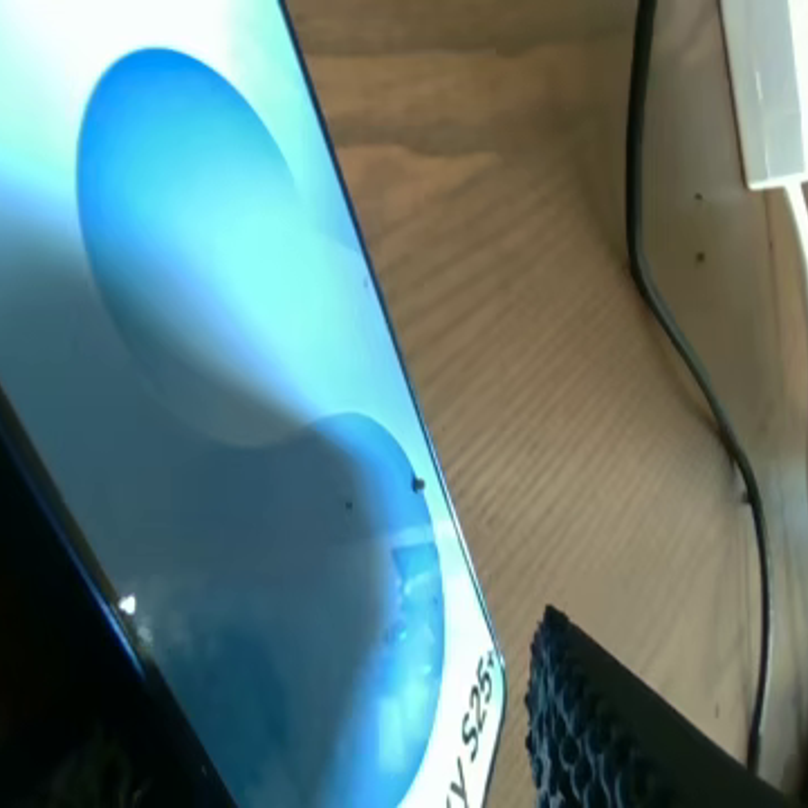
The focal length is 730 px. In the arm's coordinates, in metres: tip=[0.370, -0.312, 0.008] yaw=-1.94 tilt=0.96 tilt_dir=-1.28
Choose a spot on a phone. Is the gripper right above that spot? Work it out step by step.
Phone: pixel (90, 133)
Spot straight below the gripper: (325, 655)
Offset right in the picture: about -0.036 m
Offset up in the picture: about 0.061 m
Picture right, in the arm's axes = (cos(yaw), sin(yaw)) = (cos(-1.94), sin(-1.94)) = (-0.361, -0.933)
Picture up, in the arm's axes = (-sin(yaw), cos(yaw)) = (0.933, -0.361)
Move = offset right * picture right + offset up * picture up = -0.036 * (-0.361, -0.933) + 0.061 * (0.933, -0.361) = (0.070, 0.012) m
Goal = tip + move = (0.370, -0.312) + (0.070, 0.012) = (0.440, -0.300) m
Length of the move = sqrt(0.070^2 + 0.012^2) = 0.071 m
Lined up (within 0.02 m)? 0.071 >= 0.02, so no
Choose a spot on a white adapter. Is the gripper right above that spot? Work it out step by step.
White adapter: pixel (773, 37)
Spot straight below the gripper: (325, 655)
Offset right in the picture: about 0.240 m
Offset up in the picture: about 0.192 m
Picture right, in the arm's axes = (cos(yaw), sin(yaw)) = (cos(-1.94), sin(-1.94)) = (-0.361, -0.933)
Picture up, in the arm's axes = (-sin(yaw), cos(yaw)) = (0.933, -0.361)
Move = offset right * picture right + offset up * picture up = 0.240 * (-0.361, -0.933) + 0.192 * (0.933, -0.361) = (0.092, -0.293) m
Goal = tip + move = (0.370, -0.312) + (0.092, -0.293) = (0.462, -0.605) m
Length of the move = sqrt(0.092^2 + (-0.293)^2) = 0.307 m
Lined up (within 0.02 m)? 0.307 >= 0.02, so no
